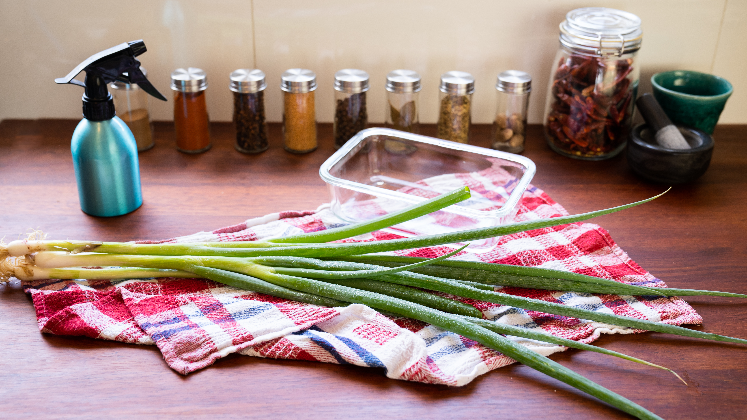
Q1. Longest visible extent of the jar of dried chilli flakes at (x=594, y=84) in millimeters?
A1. 162 mm

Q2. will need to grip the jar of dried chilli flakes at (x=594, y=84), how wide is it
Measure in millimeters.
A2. 93 mm

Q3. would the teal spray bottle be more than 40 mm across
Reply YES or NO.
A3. YES

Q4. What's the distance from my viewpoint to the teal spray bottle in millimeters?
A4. 808 mm

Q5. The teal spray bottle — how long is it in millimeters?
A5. 154 mm

